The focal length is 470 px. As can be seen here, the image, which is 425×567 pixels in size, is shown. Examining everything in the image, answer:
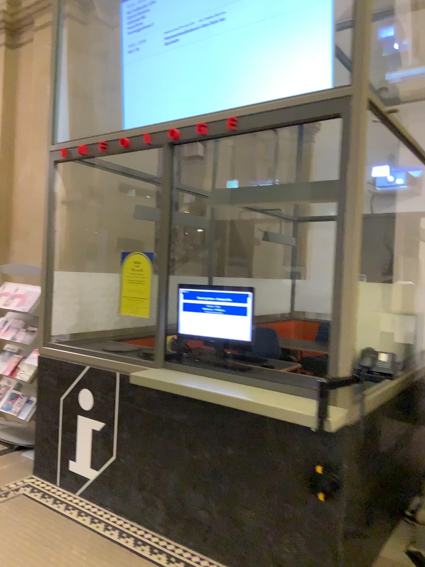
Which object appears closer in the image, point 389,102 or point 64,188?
point 389,102

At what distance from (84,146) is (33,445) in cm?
231

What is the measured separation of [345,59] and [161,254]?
1466 mm

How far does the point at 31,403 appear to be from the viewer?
4301mm

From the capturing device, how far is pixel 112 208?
4531 mm

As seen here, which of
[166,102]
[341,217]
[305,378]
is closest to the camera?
[341,217]

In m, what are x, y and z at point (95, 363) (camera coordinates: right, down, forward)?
(-0.79, 0.58, 3.18)

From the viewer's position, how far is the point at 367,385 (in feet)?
7.84

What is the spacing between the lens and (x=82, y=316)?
3961mm

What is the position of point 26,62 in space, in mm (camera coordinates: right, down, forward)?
(-1869, -2173, 4754)

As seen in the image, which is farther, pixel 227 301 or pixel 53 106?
pixel 53 106

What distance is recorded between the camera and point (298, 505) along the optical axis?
7.66 feet

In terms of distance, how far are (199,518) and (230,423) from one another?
0.62 metres

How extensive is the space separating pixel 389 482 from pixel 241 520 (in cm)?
104

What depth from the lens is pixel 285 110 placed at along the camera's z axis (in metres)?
2.43

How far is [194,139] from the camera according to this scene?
9.24 feet

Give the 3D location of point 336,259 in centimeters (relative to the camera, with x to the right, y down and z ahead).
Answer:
(60, -9, 225)

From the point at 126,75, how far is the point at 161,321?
2.04 m

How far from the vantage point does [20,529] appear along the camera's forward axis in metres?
2.81

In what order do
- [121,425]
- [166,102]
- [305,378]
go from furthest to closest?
[166,102] > [121,425] > [305,378]

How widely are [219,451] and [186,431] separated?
25 centimetres

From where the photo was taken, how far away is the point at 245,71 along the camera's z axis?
3076mm
